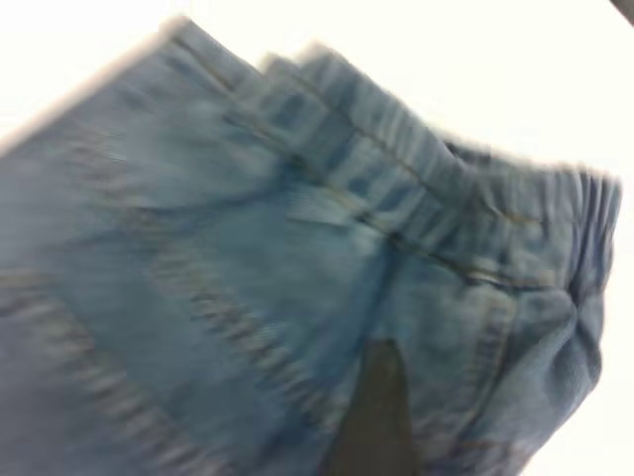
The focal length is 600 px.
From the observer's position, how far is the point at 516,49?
0.350 metres

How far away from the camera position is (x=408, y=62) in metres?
0.315

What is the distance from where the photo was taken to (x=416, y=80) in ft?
1.024

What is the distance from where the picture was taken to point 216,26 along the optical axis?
281 mm

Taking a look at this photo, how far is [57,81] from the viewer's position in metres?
0.246

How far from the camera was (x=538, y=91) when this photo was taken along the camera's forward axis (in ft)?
1.118

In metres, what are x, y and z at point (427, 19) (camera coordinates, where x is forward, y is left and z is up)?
(0.334, -0.057, 0.123)

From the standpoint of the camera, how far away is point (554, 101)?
34.1cm

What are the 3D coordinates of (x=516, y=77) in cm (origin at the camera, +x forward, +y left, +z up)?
(33.9, -10.7, 9.3)

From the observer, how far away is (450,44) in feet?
1.090

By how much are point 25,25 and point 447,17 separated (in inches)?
8.43

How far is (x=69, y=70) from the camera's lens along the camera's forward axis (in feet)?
0.819

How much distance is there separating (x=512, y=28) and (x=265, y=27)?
0.505ft

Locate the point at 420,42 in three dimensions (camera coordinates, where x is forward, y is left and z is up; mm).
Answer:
(325, -51, 108)
